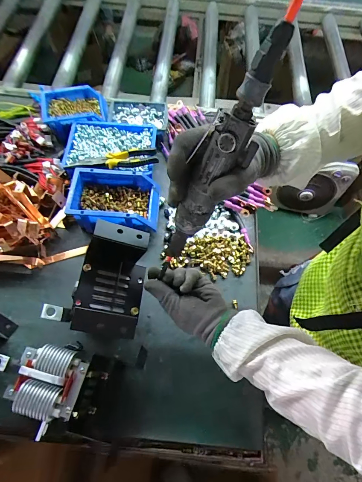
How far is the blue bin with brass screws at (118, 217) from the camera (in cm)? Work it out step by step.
Edge pixels: (66, 202), (159, 202)
Physical size ≈ 19.8 cm
Size in the image = 159 - 66 = 93 px
Focal length ≈ 290 px
Distance = focal length * physical size / size in the image = 290 * 19.8 / 93 = 61.7 cm
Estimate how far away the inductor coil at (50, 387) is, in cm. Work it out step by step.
Edge pixels: (73, 350), (35, 441)
Physical size ≈ 15.4 cm
Size in the image = sqrt((73 - 35)^2 + (441 - 350)^2) = 99 px
Distance = focal length * physical size / size in the image = 290 * 15.4 / 99 = 45.1 cm
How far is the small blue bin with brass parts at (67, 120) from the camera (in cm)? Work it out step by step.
Edge pixels: (40, 115), (108, 115)
Physical size ≈ 16.9 cm
Size in the image = 108 - 40 = 68 px
Distance = focal length * physical size / size in the image = 290 * 16.9 / 68 = 72.1 cm
